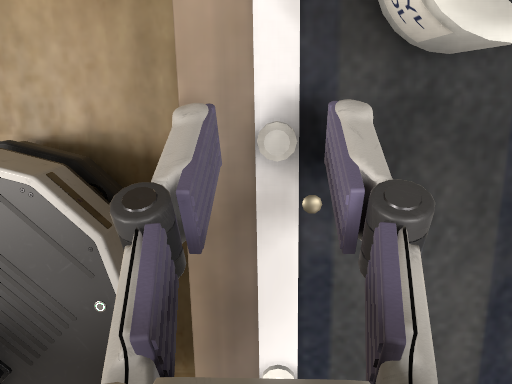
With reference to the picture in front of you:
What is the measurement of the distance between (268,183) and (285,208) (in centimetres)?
1.2

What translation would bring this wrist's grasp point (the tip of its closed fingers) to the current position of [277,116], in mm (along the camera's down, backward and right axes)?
(-19, -30, 3)

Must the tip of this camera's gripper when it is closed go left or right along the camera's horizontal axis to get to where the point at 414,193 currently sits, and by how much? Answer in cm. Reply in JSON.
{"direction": "right", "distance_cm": 3.2}

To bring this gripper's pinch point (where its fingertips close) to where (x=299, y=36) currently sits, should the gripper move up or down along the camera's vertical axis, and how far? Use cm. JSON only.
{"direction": "up", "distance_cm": 4.6}

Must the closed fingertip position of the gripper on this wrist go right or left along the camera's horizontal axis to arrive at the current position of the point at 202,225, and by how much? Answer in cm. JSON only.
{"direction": "left", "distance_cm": 2.0}

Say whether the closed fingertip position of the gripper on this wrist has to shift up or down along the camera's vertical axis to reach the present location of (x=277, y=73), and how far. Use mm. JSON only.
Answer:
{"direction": "up", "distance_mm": 34}

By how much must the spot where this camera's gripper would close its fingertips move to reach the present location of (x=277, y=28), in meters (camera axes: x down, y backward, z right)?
(-0.049, -0.022, 0.003)

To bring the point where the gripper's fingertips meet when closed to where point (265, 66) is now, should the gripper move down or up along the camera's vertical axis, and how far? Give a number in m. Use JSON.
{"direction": "up", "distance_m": 0.036}

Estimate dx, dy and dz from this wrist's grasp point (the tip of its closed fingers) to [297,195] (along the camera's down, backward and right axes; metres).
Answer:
(0.012, -0.038, 0.012)

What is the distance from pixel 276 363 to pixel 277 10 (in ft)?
0.482

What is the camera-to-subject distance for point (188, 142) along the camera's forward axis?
0.122 m

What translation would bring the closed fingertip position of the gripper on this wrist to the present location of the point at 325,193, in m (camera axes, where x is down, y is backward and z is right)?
(0.011, -0.038, 0.023)

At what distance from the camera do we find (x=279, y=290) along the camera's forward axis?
185mm

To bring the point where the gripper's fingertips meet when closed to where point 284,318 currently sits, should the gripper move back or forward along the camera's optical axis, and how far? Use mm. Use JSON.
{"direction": "forward", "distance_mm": 52}

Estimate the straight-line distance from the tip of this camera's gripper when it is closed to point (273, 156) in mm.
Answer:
30

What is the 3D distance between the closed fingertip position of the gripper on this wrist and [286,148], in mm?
30

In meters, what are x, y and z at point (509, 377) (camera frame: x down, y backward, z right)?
(0.081, -0.190, 0.111)

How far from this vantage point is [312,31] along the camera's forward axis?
15.9 centimetres

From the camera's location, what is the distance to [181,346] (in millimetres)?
1064
